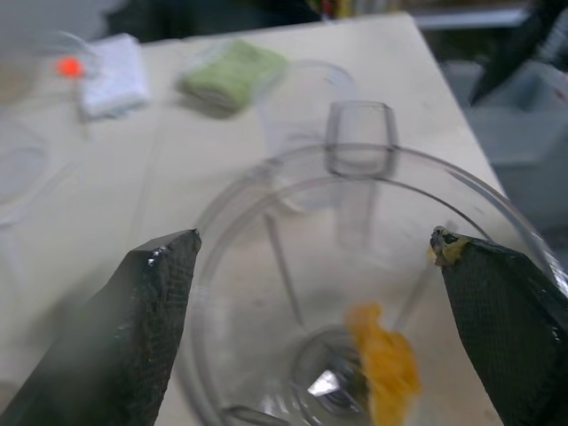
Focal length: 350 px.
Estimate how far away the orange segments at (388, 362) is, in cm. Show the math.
Real size ≈ 3.3 cm
Endpoints: (362, 369), (414, 357)
Size in pixels = sqrt((414 - 362)^2 + (369 - 357)^2) = 53 px
Distance from the camera = focal length * real size / size in pixels = 350 * 3.3 / 53 = 21.8 cm
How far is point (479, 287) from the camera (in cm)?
7.9
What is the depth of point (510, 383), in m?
0.068
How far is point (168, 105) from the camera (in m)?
0.503
